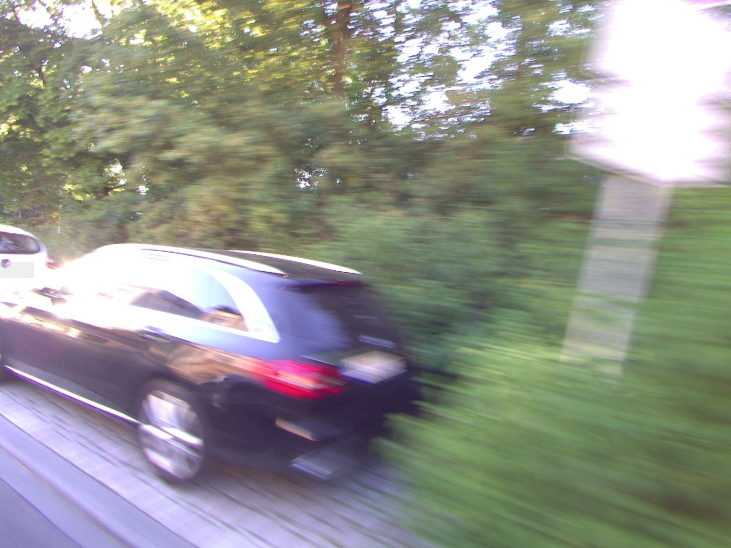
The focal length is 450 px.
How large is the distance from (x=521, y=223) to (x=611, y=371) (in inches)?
82.3

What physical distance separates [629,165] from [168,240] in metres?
7.78

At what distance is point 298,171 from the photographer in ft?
26.9

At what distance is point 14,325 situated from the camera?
4127 mm

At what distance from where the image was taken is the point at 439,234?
5243 mm

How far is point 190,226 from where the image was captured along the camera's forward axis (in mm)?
8096

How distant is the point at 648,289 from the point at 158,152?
5.62 meters

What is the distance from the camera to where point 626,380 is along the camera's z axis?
86.6 inches

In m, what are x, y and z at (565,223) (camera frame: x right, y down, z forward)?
(1.93, -0.47, 4.31)

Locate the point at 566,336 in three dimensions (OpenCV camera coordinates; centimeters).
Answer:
(135, 41, 299)

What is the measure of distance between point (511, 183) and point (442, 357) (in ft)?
5.84

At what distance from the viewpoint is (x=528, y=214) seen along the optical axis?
412cm

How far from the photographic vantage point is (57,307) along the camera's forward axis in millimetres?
3735

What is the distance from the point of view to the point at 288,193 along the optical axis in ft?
21.2

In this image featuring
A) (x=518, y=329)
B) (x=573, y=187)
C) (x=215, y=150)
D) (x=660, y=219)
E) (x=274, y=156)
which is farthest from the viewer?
(x=274, y=156)

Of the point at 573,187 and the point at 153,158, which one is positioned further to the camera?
the point at 153,158

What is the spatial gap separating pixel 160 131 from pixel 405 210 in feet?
11.4

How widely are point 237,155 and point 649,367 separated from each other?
5.19 m

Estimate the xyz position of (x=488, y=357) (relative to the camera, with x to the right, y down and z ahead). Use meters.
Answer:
(0.76, 0.50, 2.73)

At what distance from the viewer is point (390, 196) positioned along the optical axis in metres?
7.07

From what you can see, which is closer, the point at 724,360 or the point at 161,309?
the point at 724,360

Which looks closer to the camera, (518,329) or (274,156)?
(518,329)

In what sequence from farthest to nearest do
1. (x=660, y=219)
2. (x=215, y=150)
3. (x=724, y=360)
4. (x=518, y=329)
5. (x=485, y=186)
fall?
(x=215, y=150) > (x=485, y=186) > (x=660, y=219) > (x=518, y=329) > (x=724, y=360)
